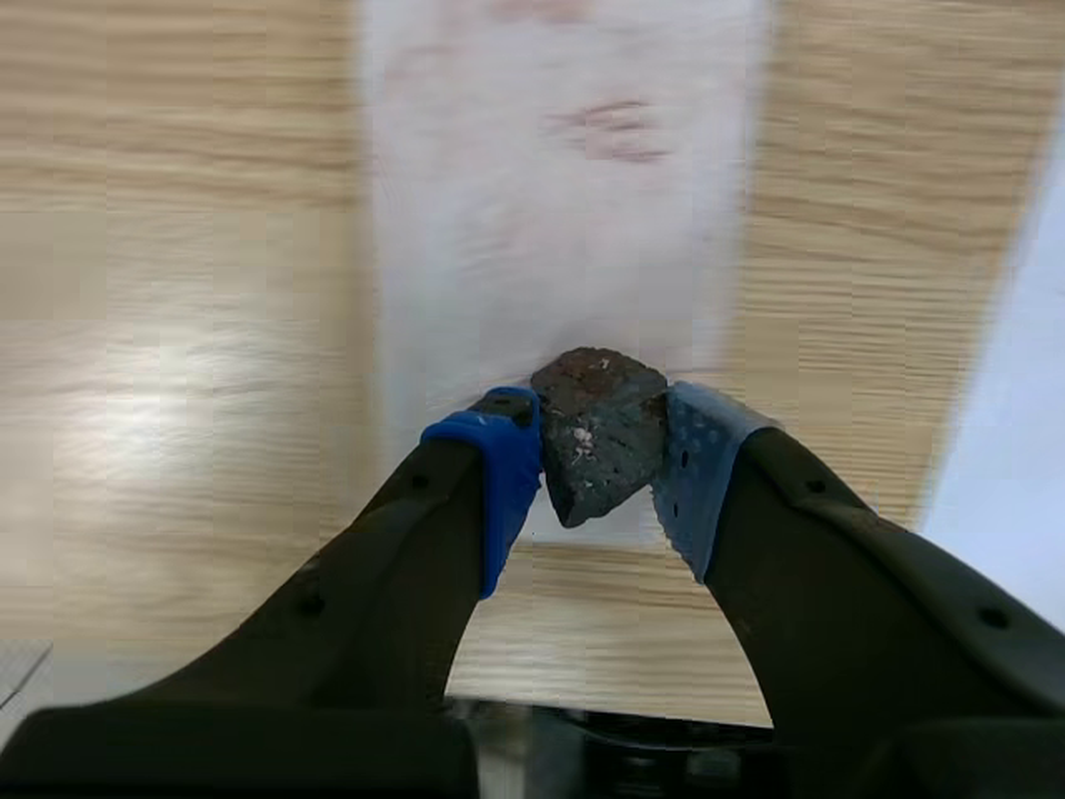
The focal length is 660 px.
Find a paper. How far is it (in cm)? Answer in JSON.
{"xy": [559, 142], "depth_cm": 10.0}
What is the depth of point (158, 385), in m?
0.135
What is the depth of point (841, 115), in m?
0.106
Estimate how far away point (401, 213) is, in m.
0.107
